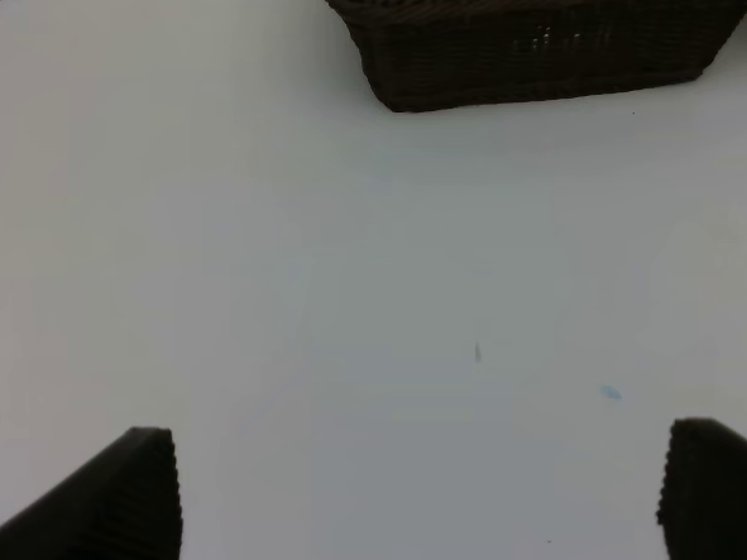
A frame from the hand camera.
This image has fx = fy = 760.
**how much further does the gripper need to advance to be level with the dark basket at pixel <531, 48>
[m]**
Still 0.405 metres.

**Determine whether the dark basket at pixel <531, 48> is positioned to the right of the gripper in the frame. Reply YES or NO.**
YES

